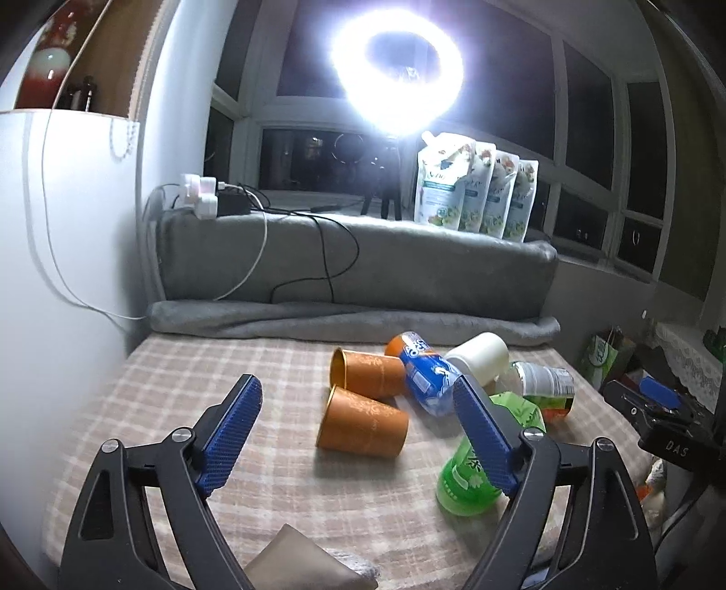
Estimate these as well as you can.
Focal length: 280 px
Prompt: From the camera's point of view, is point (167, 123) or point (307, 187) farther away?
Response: point (307, 187)

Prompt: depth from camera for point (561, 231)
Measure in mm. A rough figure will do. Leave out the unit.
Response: 1315

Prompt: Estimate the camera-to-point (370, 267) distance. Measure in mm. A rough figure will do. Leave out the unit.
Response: 476

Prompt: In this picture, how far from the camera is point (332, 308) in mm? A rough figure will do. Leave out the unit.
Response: 481

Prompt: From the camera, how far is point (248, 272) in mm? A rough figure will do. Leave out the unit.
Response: 456

